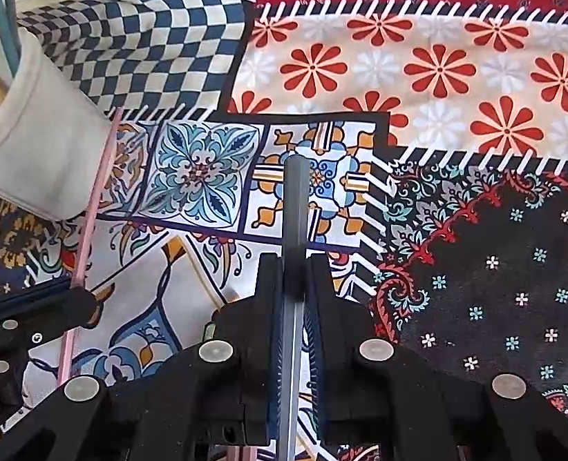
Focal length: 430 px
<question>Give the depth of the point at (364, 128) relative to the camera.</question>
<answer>approximately 21.5 centimeters</answer>
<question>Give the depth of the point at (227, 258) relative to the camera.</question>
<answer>approximately 21.7 centimeters</answer>
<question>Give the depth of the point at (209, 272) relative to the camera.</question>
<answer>approximately 21.7 centimeters</answer>
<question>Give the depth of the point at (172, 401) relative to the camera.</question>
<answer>approximately 6.9 centimeters</answer>
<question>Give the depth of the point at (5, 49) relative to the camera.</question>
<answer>approximately 16.7 centimeters</answer>
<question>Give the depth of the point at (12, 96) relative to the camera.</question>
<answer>approximately 17.0 centimeters</answer>
